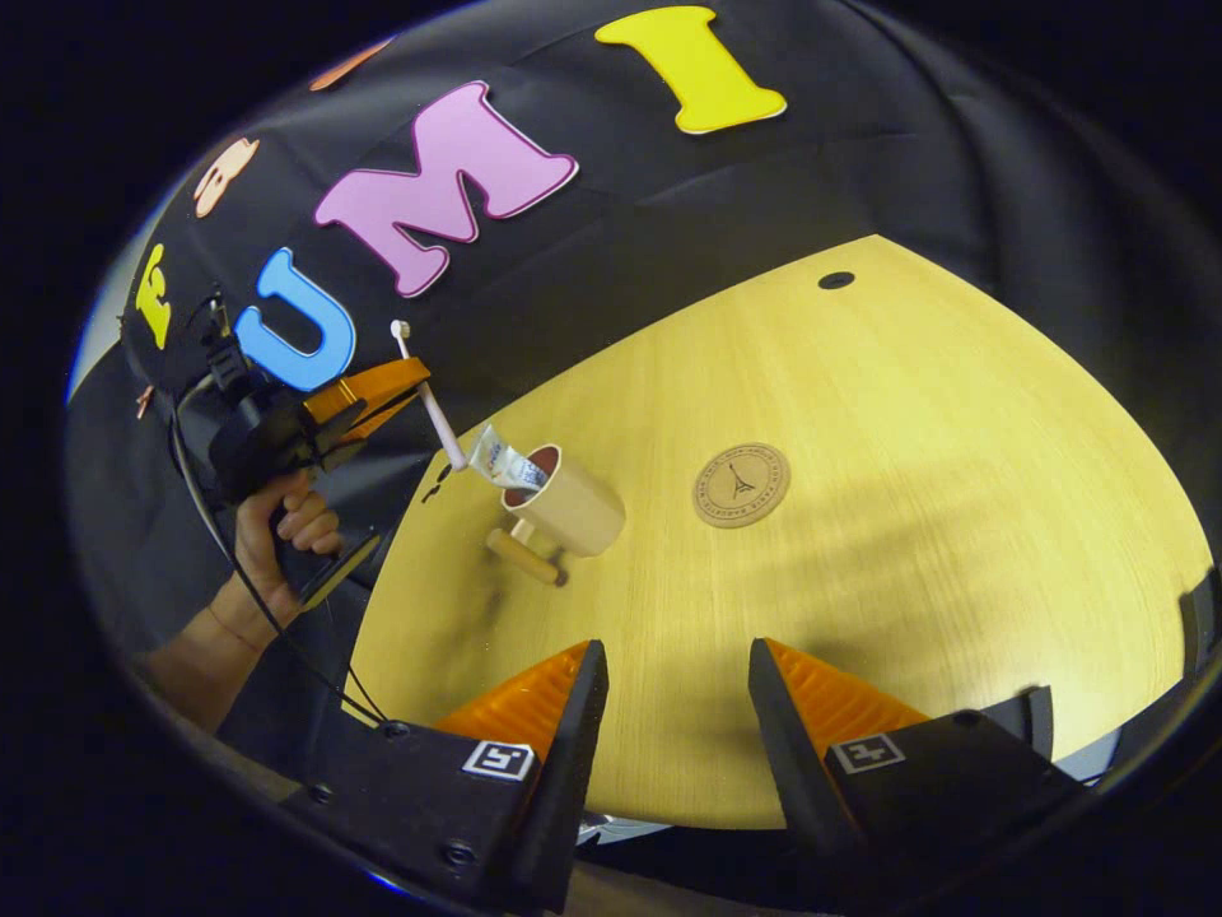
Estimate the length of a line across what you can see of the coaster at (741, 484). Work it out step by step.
Physical size ~ 8.6 cm
Opposite edges: (694, 501), (790, 470)
Size in the image = sqrt((790 - 694)**2 + (501 - 470)**2) = 101 px
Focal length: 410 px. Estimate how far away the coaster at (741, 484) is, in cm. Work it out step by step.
Depth = focal length * physical size / size in the image = 410 * 8.6 / 101 = 34.9 cm
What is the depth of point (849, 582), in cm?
22.3
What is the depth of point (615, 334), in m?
0.692
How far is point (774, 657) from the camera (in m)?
0.121
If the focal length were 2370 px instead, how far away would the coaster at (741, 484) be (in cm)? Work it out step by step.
Depth = focal length * physical size / size in the image = 2370 * 8.6 / 101 = 201.8 cm
